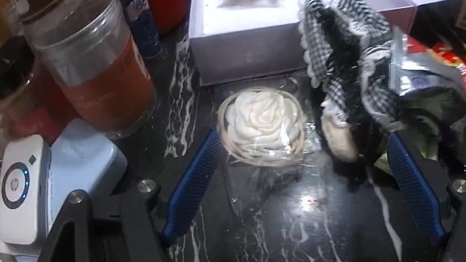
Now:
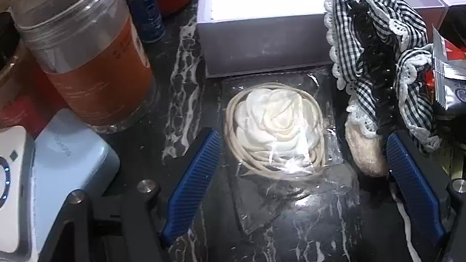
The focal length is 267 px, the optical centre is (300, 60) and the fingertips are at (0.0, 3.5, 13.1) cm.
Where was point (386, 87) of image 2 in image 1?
[352, 81]
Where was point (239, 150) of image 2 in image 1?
[229, 143]
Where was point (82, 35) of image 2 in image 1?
[91, 53]
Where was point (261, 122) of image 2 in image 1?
[248, 120]
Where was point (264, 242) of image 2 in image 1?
[254, 224]
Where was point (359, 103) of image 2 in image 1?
[330, 97]
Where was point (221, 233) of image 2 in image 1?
[216, 218]
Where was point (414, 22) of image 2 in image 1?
[377, 23]
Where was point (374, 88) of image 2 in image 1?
[343, 83]
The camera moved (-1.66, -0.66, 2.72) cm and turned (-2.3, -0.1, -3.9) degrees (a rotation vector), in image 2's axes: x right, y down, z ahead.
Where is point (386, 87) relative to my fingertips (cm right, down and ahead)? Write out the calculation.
In image 1: (352, 81)
Lens distortion: small
Without the rotation = (352, 81) rotated by (2.3, 0.1, 3.9) degrees = (351, 74)
Parallax in x = 351 − 386 = -35 px
Pixels from centre = 351 − 300 = 51 px
Depth = (focal length × move right − pixels from centre × move ahead) ÷ parallax = (267 × (-1.66) − 51 × 2.72) ÷ (-35) = (-443.22 − 138.72) ÷ (-35) = -581.94 ÷ (-35) = 16.6 cm
Right of the camera ≈ 5.6 cm
Down from the camera ≈ 1.7 cm
Offset = (right, down, depth) − fingertips = (5.6, 1.7, 16.6) − (0.0, 3.5, 13.1) = (5.6, -1.8, 3.5) cm
Between the fingers? no
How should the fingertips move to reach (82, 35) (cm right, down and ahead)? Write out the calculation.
In image 1: (91, 53)
Lens distortion: too large to triangulate
Depth by eye ≈ 11.4 cm
Right of the camera ≈ -12.5 cm
Down from the camera ≈ -1.4 cm
Offset = (right, down, depth) − fingertips = (-12.5, -1.4, 11.4) − (0.0, 3.5, 13.1) = (-12.5, -4.9, -1.7) cm
Between the fingers? no
